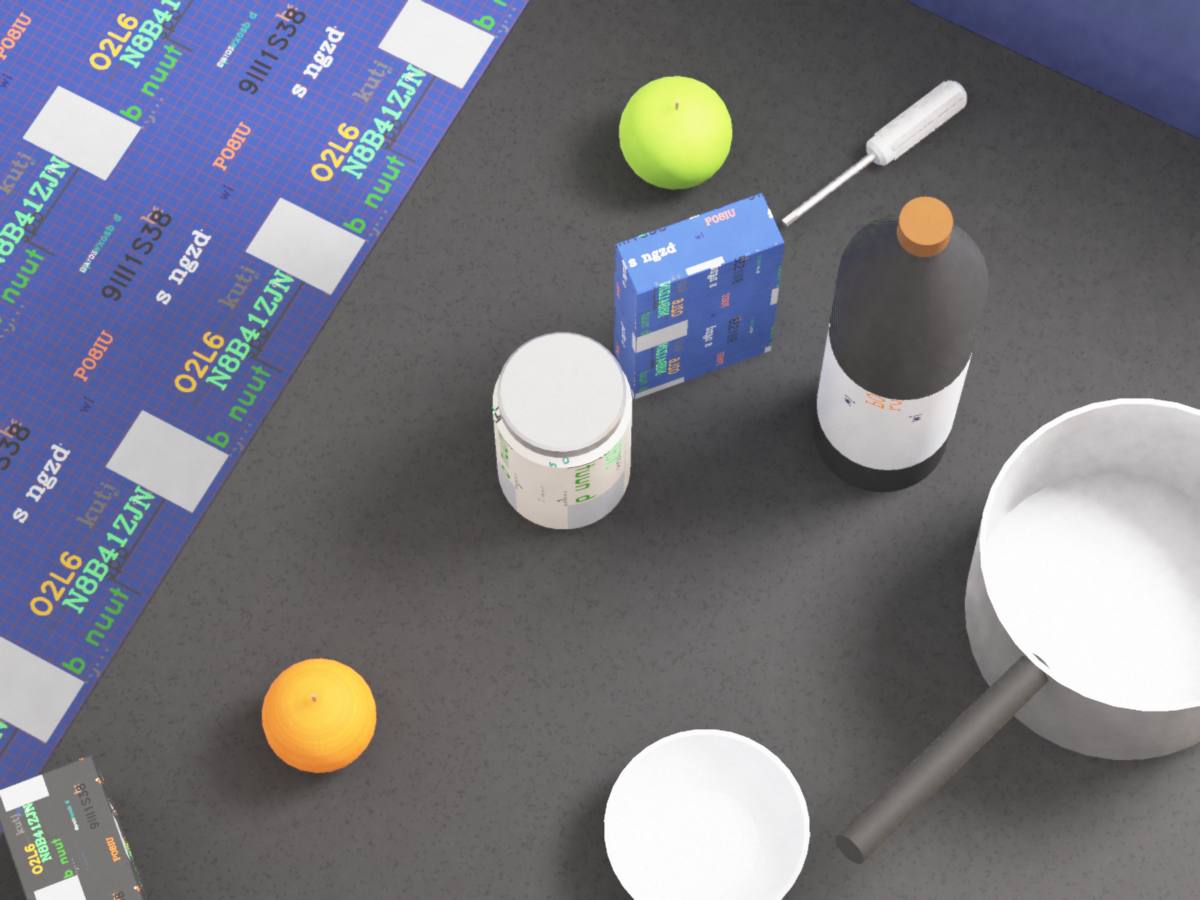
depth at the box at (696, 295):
1.97 m
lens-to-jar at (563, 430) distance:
1.93 m
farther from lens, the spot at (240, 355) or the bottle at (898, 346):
the spot at (240, 355)
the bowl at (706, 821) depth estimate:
1.98 m
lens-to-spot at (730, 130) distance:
2.11 m
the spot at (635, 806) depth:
1.97 m
